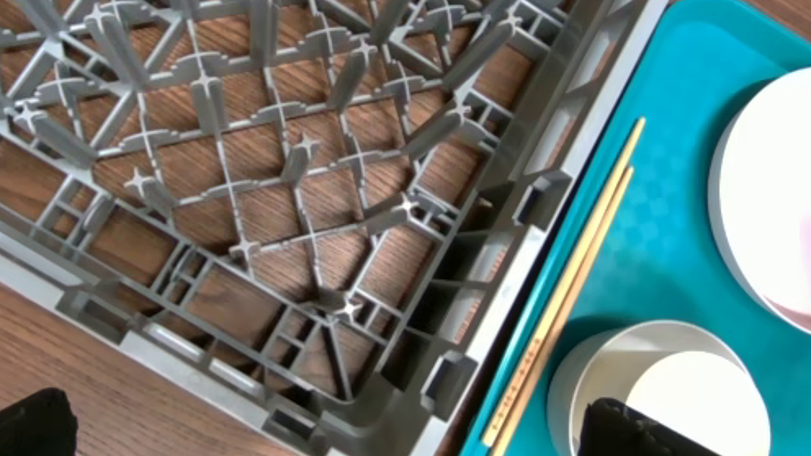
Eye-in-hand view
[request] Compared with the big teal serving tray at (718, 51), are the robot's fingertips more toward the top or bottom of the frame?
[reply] Bottom.
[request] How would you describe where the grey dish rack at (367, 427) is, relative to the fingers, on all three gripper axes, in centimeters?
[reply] 1.9 centimetres to the right, 13.2 centimetres down, 12.4 centimetres forward.
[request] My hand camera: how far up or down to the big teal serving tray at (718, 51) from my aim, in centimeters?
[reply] 2.3 centimetres up.
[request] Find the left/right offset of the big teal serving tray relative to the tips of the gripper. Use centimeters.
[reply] 27.5 centimetres to the right.
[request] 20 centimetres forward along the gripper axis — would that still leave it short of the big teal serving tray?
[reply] Yes.
